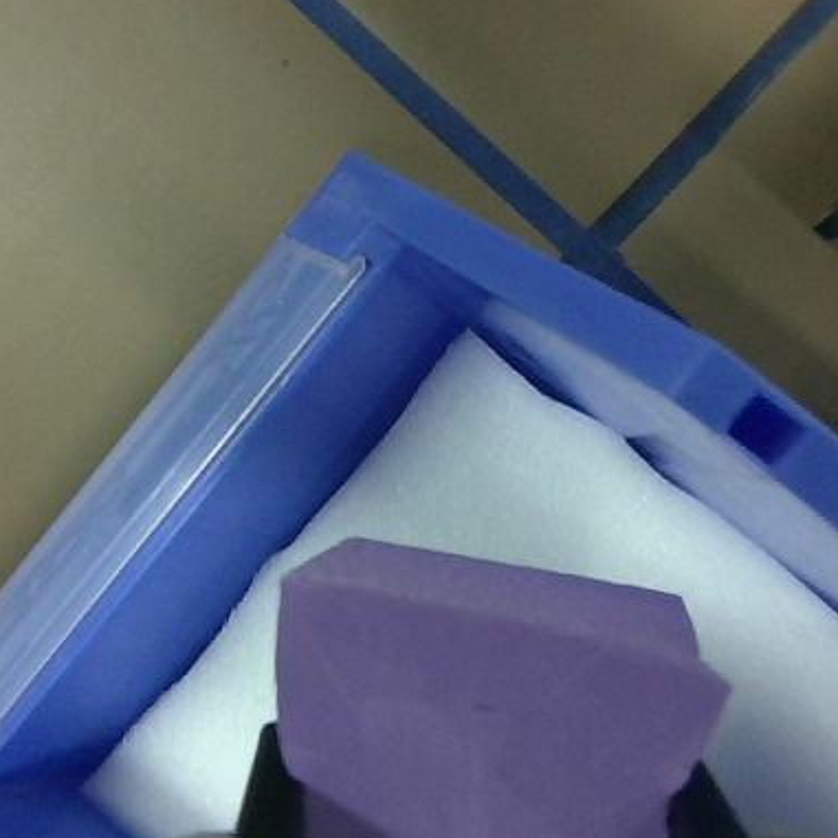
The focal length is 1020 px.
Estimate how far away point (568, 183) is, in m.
0.299
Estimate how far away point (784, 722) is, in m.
0.264
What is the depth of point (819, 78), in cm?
29.2
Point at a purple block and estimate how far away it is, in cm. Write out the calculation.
Location: (498, 724)
Edge pixels: (282, 739), (707, 739)
Apparent span = 707 - 282 = 425 px
Real span ≈ 5.2 cm
Distance = focal length * real span / apparent span = 1020 * 5.2 / 425 = 12.5 cm
